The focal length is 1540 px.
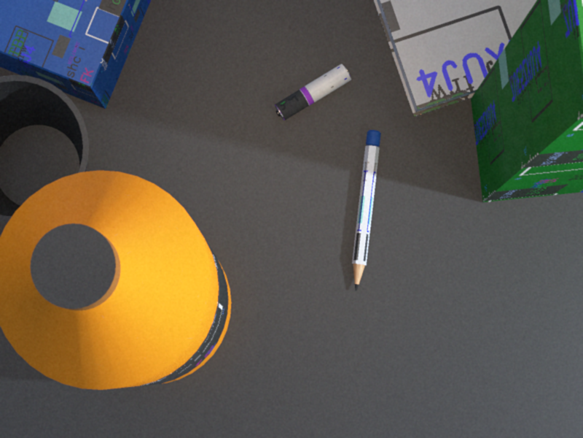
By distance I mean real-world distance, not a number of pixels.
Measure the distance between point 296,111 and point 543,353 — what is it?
0.19 m

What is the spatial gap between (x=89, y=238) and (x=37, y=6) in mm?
291

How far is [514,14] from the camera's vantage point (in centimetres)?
83.9

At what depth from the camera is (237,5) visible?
865 mm

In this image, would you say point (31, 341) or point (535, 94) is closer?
point (31, 341)

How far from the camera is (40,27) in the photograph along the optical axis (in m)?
0.80

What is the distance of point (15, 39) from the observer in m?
0.80

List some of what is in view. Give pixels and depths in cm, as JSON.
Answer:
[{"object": "battery", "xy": [312, 92], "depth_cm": 85.0}, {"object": "pencil", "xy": [366, 204], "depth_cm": 84.7}]

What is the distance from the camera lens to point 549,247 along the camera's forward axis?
85.2cm

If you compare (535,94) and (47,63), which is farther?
(47,63)

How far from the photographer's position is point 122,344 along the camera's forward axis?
587 mm

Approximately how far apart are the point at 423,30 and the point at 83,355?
33.0cm

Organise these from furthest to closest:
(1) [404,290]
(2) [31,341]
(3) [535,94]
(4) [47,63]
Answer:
(1) [404,290]
(4) [47,63]
(3) [535,94]
(2) [31,341]

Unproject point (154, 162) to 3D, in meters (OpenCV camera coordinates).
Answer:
(-0.076, -0.031, 0.856)

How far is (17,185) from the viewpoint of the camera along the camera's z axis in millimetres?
851

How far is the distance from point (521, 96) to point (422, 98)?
0.15m

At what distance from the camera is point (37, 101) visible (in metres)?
0.81

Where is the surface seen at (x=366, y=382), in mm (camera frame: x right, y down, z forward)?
(41, 89, 845)
